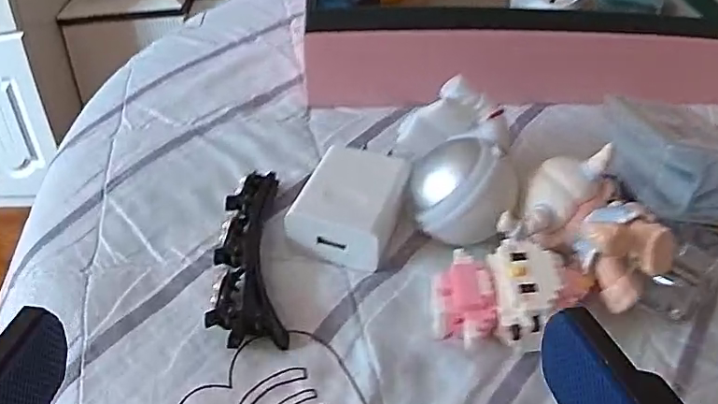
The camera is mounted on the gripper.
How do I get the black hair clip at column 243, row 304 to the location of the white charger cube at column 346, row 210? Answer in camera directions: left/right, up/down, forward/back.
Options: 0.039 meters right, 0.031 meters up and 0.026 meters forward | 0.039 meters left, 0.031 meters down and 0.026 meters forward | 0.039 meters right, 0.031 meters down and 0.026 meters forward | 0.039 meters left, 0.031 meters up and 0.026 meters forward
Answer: 0.039 meters right, 0.031 meters up and 0.026 meters forward
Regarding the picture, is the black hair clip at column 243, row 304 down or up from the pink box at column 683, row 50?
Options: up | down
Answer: down
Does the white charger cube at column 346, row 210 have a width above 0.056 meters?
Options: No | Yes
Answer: No
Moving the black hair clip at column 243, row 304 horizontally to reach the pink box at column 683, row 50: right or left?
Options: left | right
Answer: right
